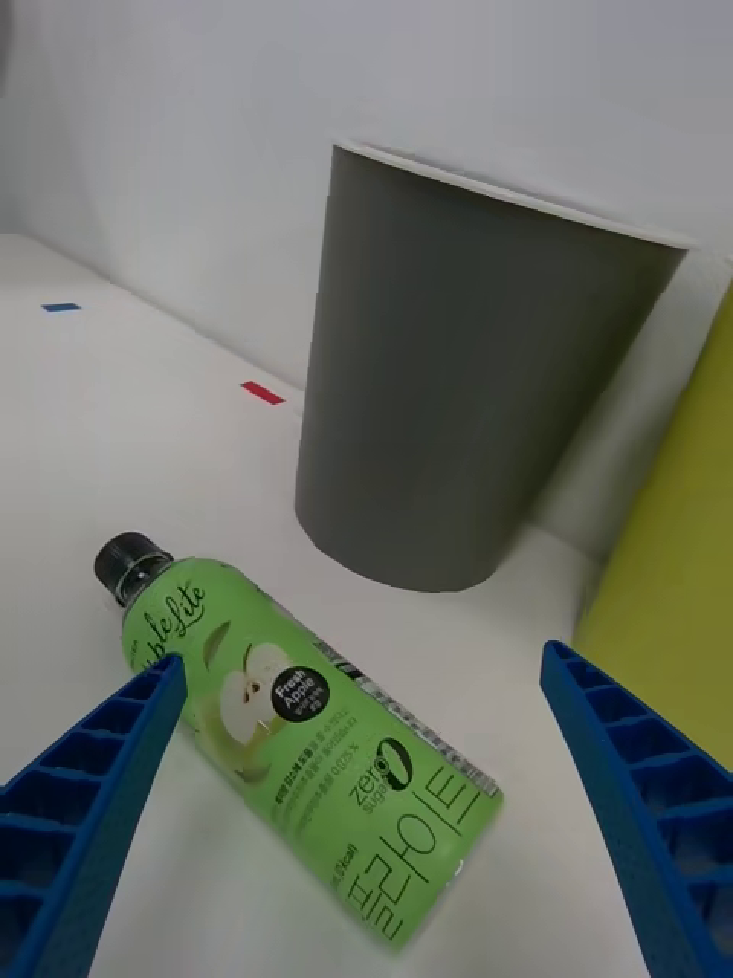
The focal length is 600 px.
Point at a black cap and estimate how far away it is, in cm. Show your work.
Location: (121, 566)
Opposite edges: (105, 584), (151, 541)
Apparent size = √((151 − 105)² + (584 − 541)²) = 63 px
Physical size ≈ 2.8 cm
Depth = focal length × physical size ÷ apparent size = 600 × 2.8 ÷ 63 = 26.7 cm
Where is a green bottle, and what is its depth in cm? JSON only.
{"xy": [373, 803], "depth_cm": 19.3}
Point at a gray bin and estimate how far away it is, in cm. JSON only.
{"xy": [449, 355], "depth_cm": 28.6}
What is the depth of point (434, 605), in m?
0.372
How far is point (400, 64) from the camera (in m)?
0.440
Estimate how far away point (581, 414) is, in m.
0.337
